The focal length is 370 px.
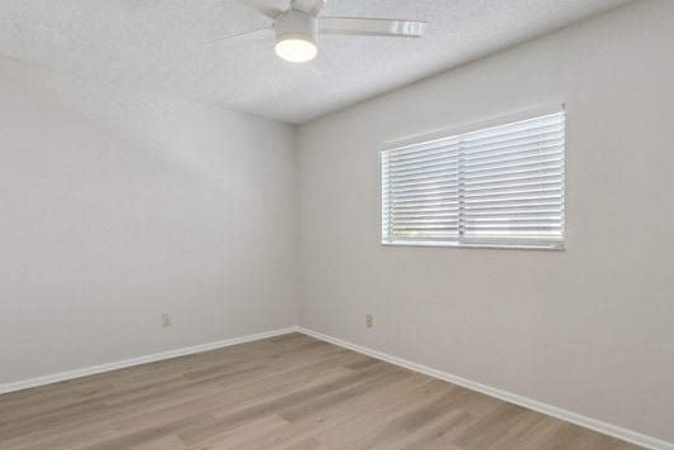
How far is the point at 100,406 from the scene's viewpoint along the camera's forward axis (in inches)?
98.2

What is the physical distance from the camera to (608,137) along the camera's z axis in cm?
221

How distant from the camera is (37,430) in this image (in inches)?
86.0

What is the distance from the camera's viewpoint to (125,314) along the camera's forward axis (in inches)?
130

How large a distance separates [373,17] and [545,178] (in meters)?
1.51

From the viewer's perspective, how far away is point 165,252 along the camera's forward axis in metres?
3.53

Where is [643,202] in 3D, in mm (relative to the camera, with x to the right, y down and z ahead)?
(1698, -119, 2082)

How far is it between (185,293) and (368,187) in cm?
209

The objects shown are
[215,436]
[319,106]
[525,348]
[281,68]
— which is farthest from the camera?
[319,106]

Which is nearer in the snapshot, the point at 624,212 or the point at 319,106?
the point at 624,212

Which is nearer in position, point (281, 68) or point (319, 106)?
point (281, 68)

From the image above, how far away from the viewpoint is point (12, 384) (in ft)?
9.00

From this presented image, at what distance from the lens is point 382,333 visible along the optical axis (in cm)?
351

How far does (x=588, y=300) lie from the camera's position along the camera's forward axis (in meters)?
2.26

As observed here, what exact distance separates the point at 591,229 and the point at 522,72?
1156mm

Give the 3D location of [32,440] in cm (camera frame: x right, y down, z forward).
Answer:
(-175, 124, 208)

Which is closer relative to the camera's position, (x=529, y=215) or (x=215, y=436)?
(x=215, y=436)

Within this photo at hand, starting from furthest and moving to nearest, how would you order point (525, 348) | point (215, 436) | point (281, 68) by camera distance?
point (281, 68) → point (525, 348) → point (215, 436)

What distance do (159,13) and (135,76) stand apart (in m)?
1.12

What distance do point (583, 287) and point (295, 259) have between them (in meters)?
3.02

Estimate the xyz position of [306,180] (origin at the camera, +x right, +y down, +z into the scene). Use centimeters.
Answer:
(-36, -52, 442)

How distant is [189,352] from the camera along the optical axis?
3.63 meters

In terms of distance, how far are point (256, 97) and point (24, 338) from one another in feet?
9.12
